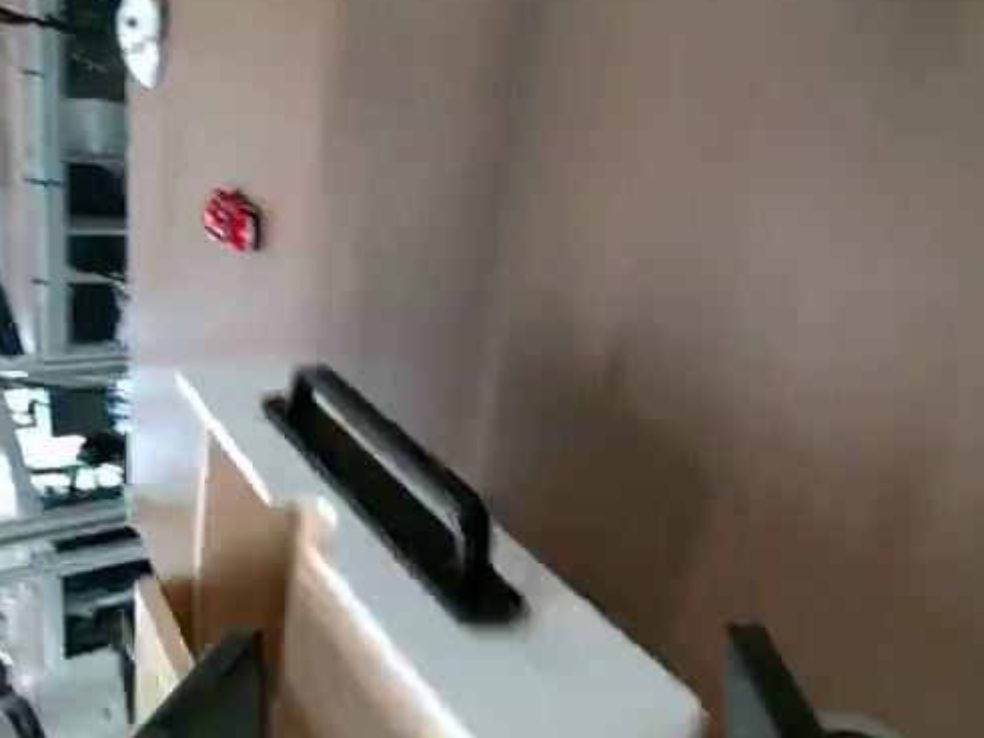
The fingertips would draw even with the dark handle after a forward move of six inches.
The lateral move that lines the hand up with the dark handle is two inches to the left.
